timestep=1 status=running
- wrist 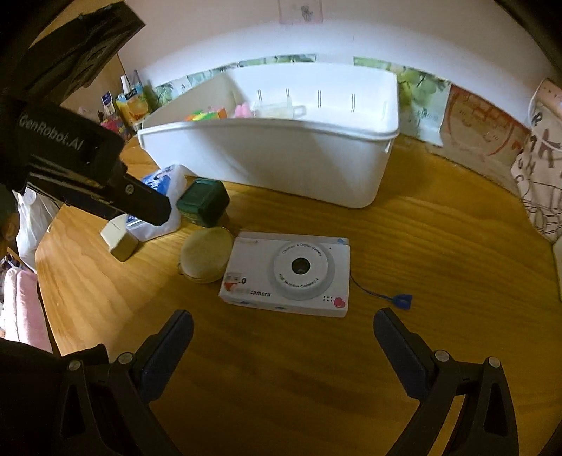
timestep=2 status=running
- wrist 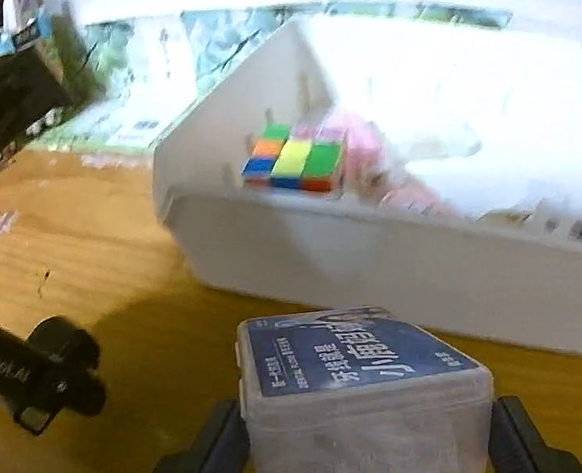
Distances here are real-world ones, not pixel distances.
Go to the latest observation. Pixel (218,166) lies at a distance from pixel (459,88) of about 21 centimeters.
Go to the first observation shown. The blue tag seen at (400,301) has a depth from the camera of 14 centimeters.
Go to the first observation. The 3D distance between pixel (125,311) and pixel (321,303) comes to 19 centimeters.
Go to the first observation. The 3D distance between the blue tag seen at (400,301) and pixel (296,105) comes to 36 centimeters.
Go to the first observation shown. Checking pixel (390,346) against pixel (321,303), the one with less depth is pixel (390,346).
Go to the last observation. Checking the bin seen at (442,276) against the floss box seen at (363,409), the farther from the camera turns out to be the bin.
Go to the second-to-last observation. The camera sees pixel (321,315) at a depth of 14 centimeters.
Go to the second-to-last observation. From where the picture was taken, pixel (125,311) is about 17 centimeters away.
